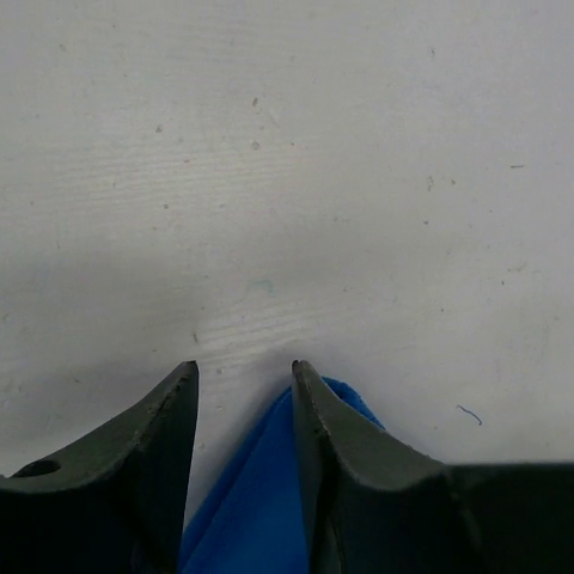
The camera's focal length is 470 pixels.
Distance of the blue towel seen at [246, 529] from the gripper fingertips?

The gap is 105 mm.

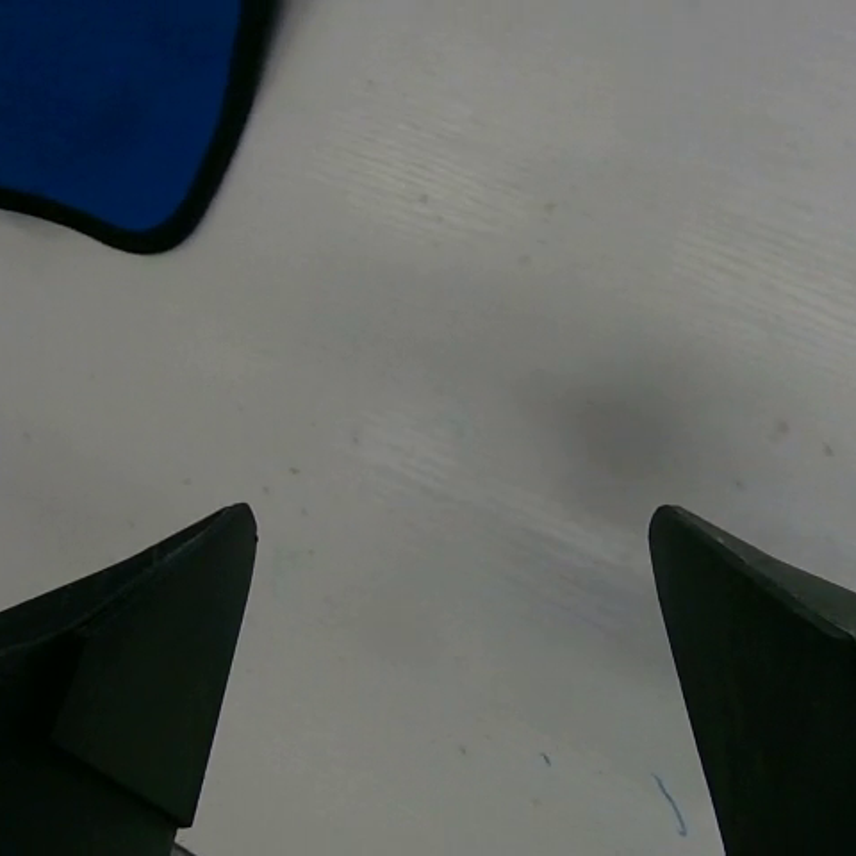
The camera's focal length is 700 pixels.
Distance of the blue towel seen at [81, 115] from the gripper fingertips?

The gap is 216 mm.

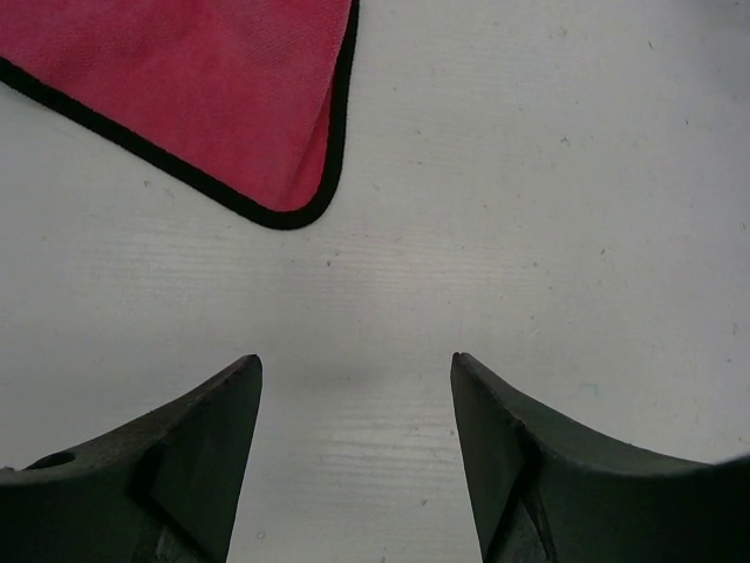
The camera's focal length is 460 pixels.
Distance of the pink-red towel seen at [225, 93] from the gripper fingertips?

The gap is 171 mm.

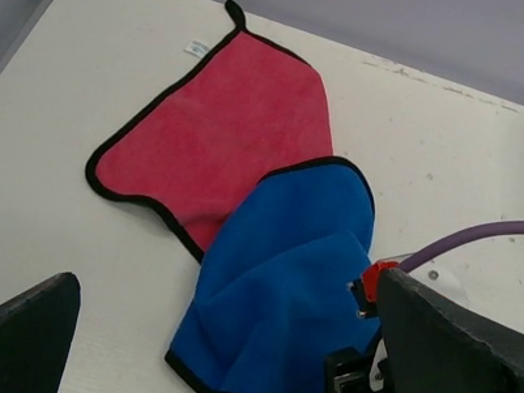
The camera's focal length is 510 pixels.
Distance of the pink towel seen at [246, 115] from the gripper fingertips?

The gap is 412 mm.

